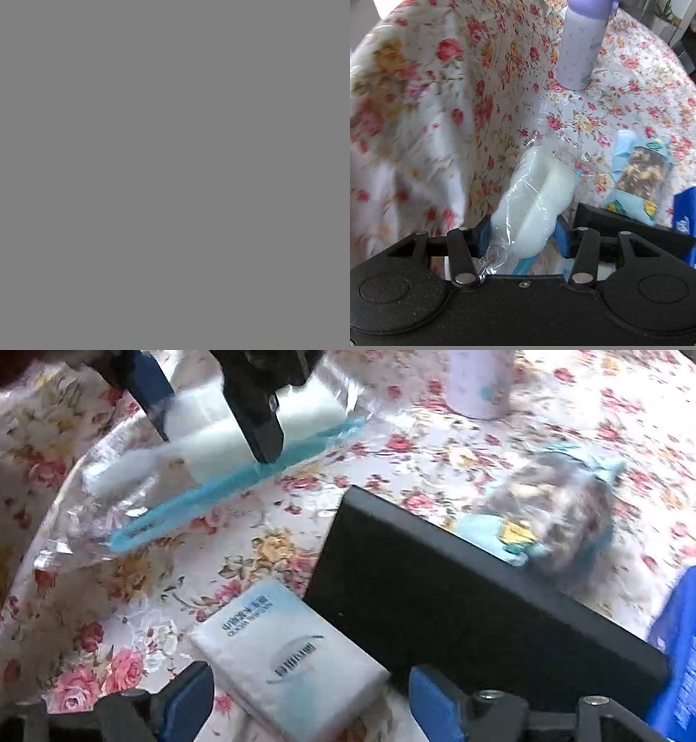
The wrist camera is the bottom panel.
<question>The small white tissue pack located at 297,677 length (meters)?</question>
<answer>0.074m</answer>
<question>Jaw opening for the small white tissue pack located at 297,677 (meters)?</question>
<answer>0.050m</answer>
